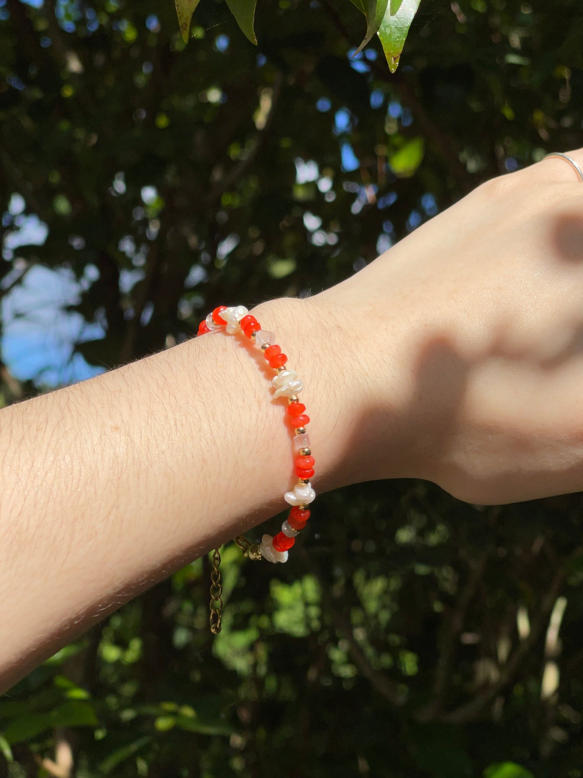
real distance the beaded bracelet @ (x=300, y=445) to the point at (x=505, y=285): 7.3 cm
the beaded bracelet @ (x=300, y=445) range from camera: 27.3 cm
distance from camera to the point at (x=260, y=471): 27.1 cm
the point at (x=537, y=291) depth: 28.4 cm
depth at the point at (x=505, y=285): 28.8 cm
direct distance the point at (x=260, y=471)–the point at (x=537, y=291): 9.0 cm
depth of the point at (x=301, y=317): 29.4 cm
